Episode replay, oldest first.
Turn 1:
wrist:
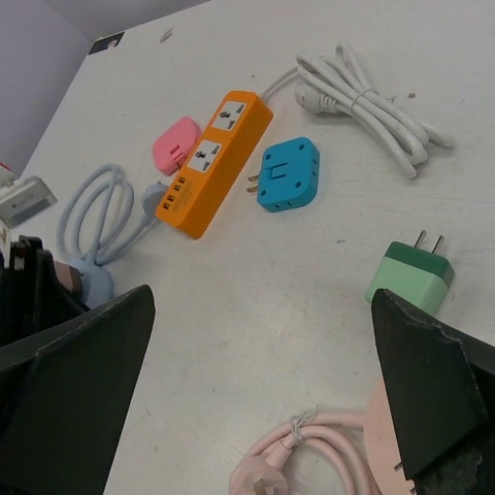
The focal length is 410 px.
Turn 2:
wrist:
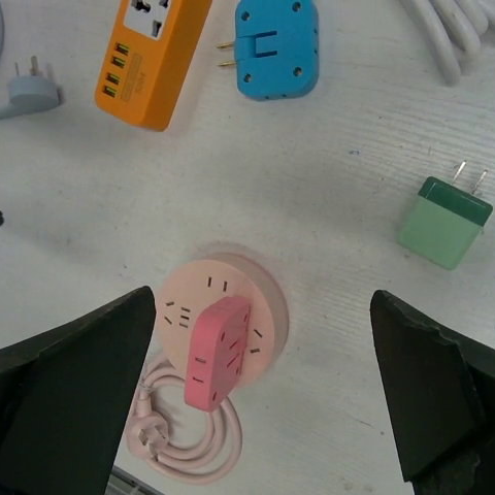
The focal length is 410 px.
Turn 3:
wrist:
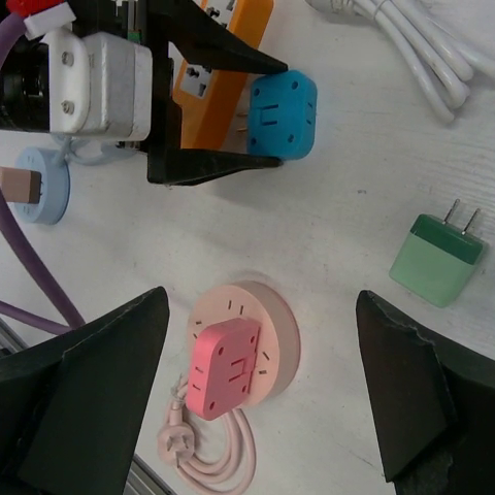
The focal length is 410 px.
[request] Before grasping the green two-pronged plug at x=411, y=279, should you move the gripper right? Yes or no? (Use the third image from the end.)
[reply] Yes.
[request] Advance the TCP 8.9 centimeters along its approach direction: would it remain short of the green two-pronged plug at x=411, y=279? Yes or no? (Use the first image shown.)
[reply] No.
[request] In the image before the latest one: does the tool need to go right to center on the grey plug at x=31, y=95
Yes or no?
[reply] No.
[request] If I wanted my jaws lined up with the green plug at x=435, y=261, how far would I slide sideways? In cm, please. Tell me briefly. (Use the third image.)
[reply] 9.8 centimeters right, more or less.
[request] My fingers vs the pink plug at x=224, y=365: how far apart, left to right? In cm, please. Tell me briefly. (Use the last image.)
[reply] For the pink plug at x=224, y=365: 3.1 centimeters left.
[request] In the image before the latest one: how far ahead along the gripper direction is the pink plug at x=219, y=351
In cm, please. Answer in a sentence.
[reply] The pink plug at x=219, y=351 is 2.4 centimeters ahead.
